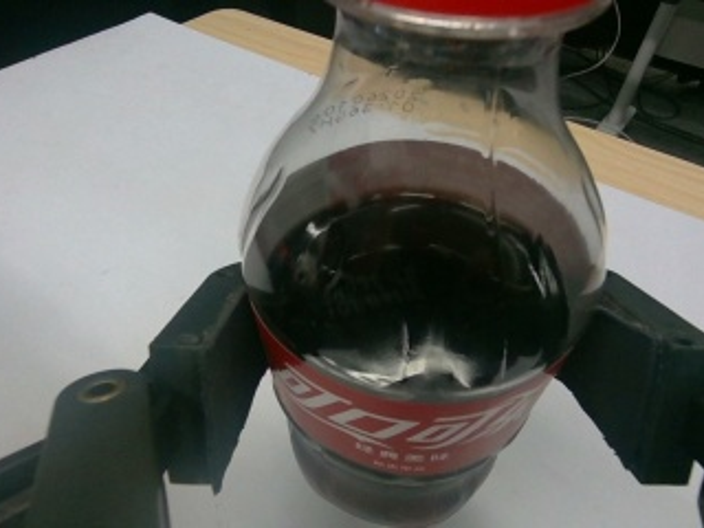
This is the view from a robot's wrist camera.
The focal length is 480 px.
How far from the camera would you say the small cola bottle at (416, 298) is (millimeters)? 67 mm
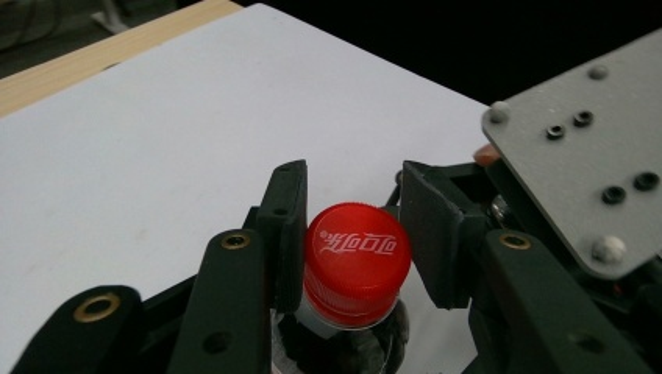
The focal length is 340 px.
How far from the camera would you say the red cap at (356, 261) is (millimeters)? 107 mm
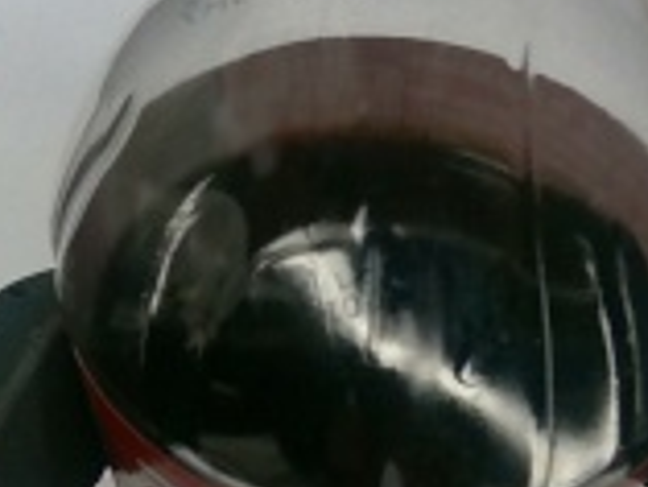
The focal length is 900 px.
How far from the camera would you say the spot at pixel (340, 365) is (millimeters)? 70 mm
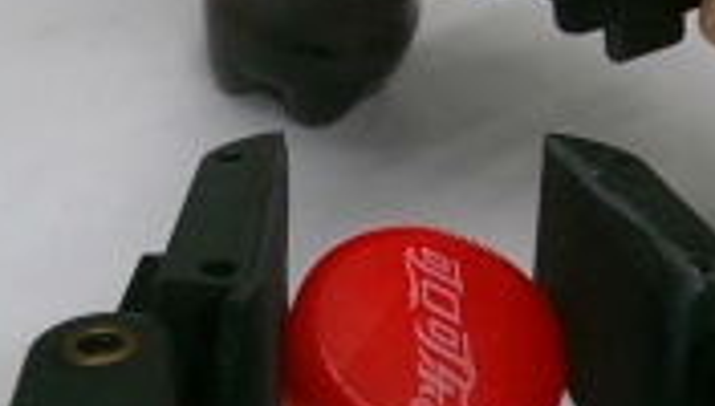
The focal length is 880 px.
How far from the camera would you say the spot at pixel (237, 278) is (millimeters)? 80 mm
